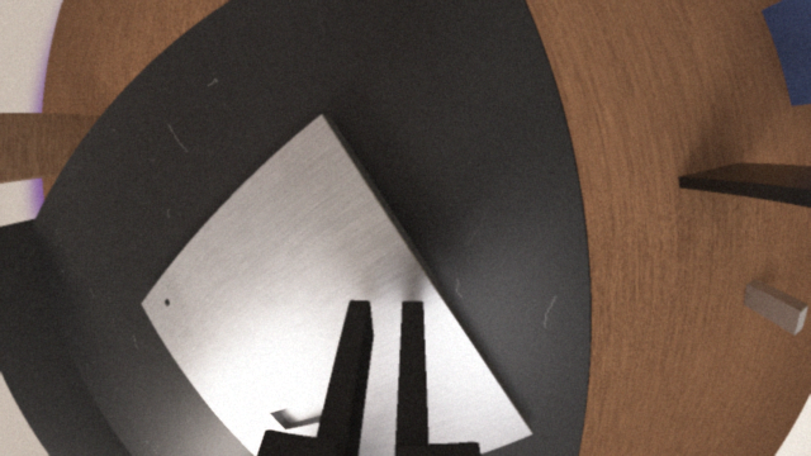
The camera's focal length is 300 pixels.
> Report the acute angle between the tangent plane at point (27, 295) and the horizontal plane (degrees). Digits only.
90
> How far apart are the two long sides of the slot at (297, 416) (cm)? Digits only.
1.8
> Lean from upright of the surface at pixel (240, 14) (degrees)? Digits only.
90
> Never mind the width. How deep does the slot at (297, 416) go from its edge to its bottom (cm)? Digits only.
0.8
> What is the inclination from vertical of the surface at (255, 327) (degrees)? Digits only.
90
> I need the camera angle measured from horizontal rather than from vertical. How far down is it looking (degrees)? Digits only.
77
